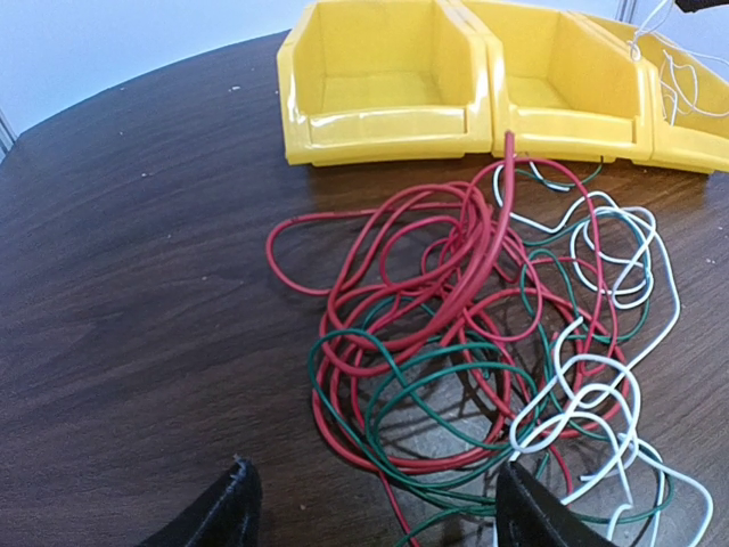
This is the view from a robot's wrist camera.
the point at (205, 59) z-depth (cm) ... 41.0
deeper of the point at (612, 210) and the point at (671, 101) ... point at (671, 101)
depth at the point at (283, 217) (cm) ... 22.1
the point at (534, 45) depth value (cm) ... 29.5
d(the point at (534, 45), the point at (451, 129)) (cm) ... 19.8
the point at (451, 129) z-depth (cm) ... 20.5
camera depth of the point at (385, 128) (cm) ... 20.6
